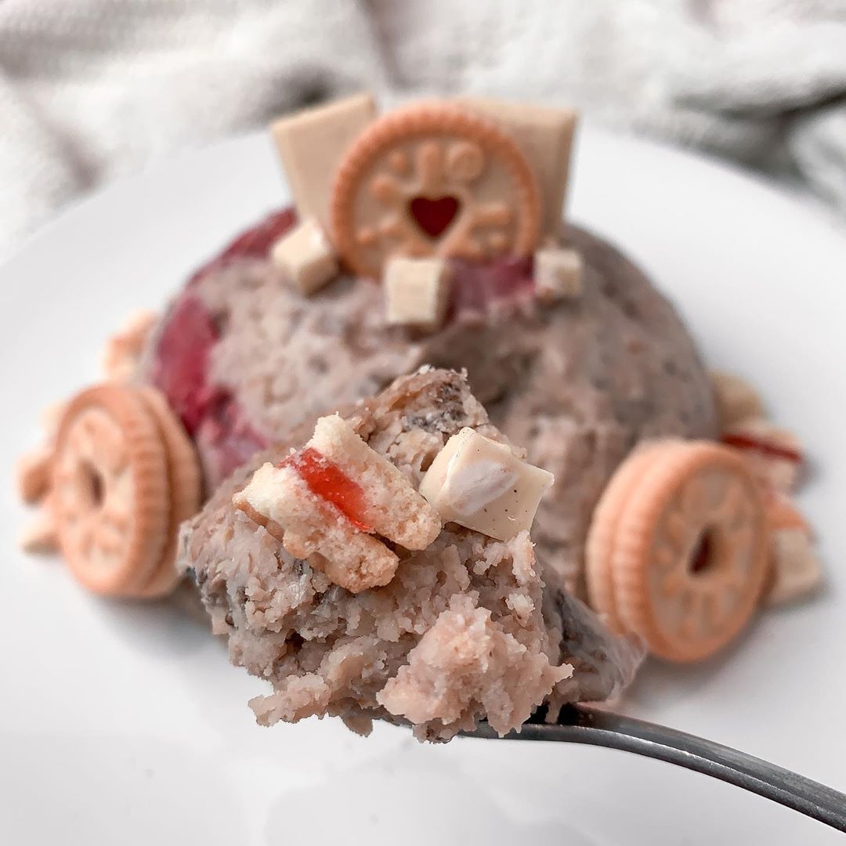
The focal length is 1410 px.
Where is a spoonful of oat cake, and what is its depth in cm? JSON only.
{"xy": [397, 574], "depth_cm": 18.1}
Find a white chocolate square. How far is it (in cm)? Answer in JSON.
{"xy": [318, 149], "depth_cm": 25.0}
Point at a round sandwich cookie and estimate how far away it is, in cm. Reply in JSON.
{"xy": [682, 547], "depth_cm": 24.6}
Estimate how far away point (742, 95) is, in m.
0.346
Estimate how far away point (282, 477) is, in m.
0.174
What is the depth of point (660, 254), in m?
0.314
